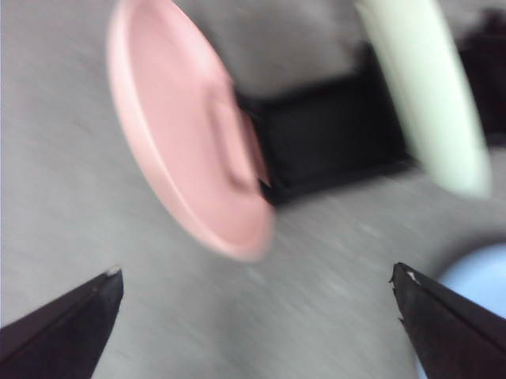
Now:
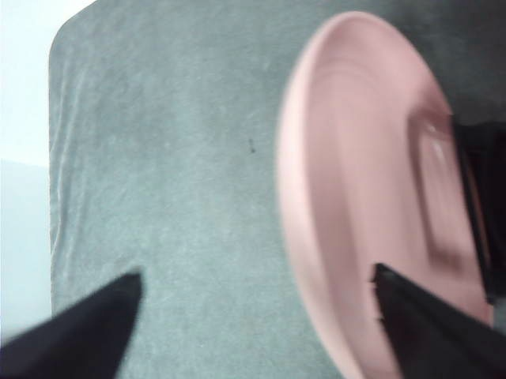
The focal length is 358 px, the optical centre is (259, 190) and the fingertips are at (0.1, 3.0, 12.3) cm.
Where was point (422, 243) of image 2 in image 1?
[221, 174]
